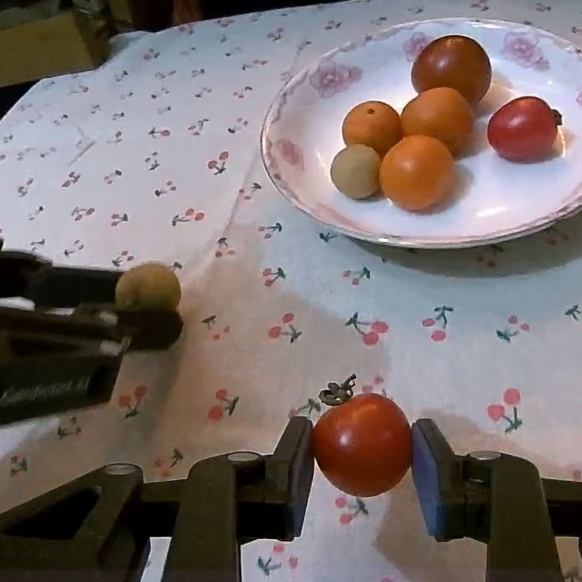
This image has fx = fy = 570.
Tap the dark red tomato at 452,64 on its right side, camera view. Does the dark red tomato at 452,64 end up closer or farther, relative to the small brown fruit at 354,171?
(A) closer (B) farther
A
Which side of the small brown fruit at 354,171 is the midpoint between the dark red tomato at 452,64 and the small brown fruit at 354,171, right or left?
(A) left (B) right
B
